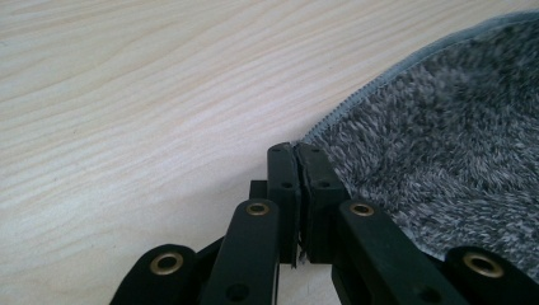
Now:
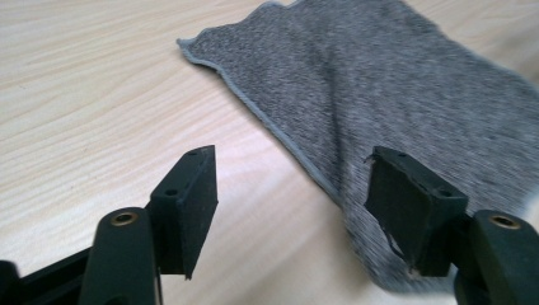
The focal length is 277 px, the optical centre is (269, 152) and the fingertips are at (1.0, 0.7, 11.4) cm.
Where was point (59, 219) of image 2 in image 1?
[37, 219]
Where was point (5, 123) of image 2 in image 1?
out of view
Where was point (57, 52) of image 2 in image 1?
[49, 2]
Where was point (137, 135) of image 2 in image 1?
[139, 117]
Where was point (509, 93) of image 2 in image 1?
out of view
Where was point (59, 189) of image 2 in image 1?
[40, 180]
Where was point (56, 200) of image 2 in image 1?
[36, 193]
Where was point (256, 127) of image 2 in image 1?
[283, 119]
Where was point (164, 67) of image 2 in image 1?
[177, 32]
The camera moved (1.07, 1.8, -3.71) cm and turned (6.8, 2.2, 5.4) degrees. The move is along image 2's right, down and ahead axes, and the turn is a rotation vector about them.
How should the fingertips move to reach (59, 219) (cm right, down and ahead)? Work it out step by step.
Same point in image 1: (37, 219)
Lens distortion: small
Corrected for the turn = (37, 219) rotated by (-6.8, -2.2, -5.4) degrees = (17, 282)
Disparity in y = 282 - 219 = 63 px
Pixels from centre = 282 - 152 = 130 px
Depth = (focal length * move down - pixels from centre * move ahead) / disparity = (277 * 1.8 - 130 * (-3.71)) / 63 = (498.6 - (-482.3)) / 63 = 980.9 / 63 = 15.6 cm
Right of the camera ~ -12.0 cm
Down from the camera ~ 3.8 cm
From the fingertips = (right, down, depth) - fingertips = (-12.0, 3.8, 15.6) - (1.0, 0.7, 11.4) = (-13.0, 3.1, 4.2) cm
Between the fingers? no
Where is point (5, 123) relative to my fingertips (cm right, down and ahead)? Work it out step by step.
Same point in image 1: out of view, so can't triangulate
Depth by eye ~ 18.7 cm
Right of the camera ~ -18.0 cm
Down from the camera ~ -2.0 cm
From the fingertips = (right, down, depth) - fingertips = (-18.0, -2.0, 18.7) - (1.0, 0.7, 11.4) = (-19.0, -2.7, 7.3) cm
Between the fingers? no
